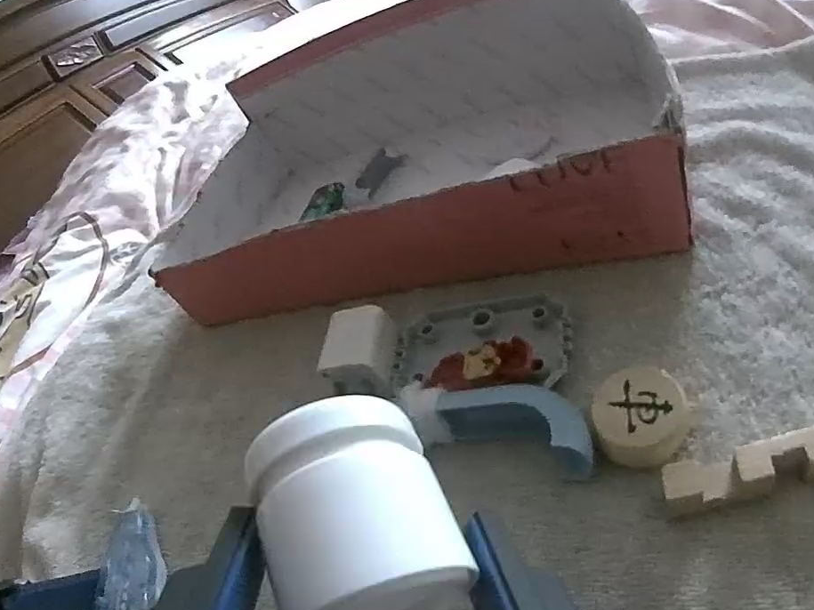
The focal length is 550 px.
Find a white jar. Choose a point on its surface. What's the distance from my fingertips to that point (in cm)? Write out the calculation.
Where the fingertips would meet: pixel (362, 534), depth ≈ 12.9 cm
White jar: pixel (369, 555), depth ≈ 9.1 cm
Forward = object depth - fingertip depth = 9.1 - 12.9 = -3.8 cm
Right of the fingertips ≈ 0.1 cm
Down from the fingertips ≈ -0.7 cm
Straight-line distance = sqrt(forward^2 + right^2 + down^2) = sqrt((-3.8)^2 + 0.1^2 + (-0.7)^2) = 3.9 cm
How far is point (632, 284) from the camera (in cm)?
18.6
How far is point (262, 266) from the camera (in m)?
0.258
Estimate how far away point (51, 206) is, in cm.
67.9
